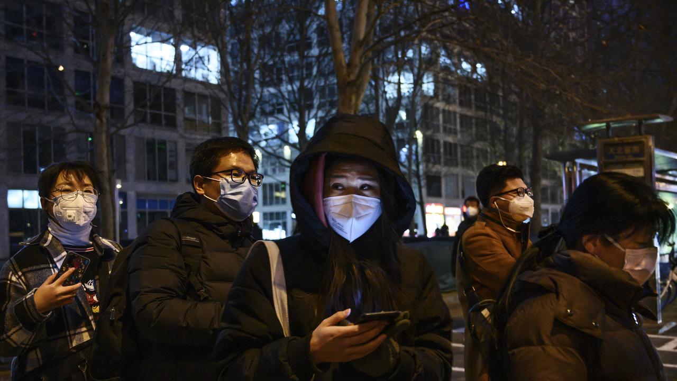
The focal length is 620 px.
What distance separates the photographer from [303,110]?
869 inches

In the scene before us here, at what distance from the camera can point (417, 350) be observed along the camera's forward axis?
206 centimetres

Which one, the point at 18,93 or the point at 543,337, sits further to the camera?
the point at 18,93

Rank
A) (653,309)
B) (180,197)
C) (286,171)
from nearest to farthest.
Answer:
(180,197), (653,309), (286,171)

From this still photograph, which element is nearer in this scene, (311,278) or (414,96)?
(311,278)

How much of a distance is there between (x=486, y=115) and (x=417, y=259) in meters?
33.0

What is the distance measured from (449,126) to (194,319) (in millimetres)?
53967

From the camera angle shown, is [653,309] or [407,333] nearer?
[407,333]

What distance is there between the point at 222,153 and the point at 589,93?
10.4 meters

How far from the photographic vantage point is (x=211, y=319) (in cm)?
264

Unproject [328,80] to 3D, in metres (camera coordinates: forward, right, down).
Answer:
(28.30, -0.45, -5.00)

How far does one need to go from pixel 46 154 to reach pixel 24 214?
2942 mm

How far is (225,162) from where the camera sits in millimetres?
3414

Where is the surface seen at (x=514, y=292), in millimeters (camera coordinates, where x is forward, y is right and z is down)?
(2156, 613, 354)

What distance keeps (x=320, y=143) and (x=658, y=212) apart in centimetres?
123

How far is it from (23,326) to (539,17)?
43.0 ft

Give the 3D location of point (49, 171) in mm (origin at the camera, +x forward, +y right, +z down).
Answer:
(3777, -1759, -114)

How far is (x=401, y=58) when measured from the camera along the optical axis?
43.2 ft

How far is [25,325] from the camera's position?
123 inches

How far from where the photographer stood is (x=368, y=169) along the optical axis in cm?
221

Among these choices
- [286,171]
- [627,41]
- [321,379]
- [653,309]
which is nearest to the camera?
[321,379]

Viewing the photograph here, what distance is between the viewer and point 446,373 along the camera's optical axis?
2168 mm

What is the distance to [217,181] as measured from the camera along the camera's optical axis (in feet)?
11.0
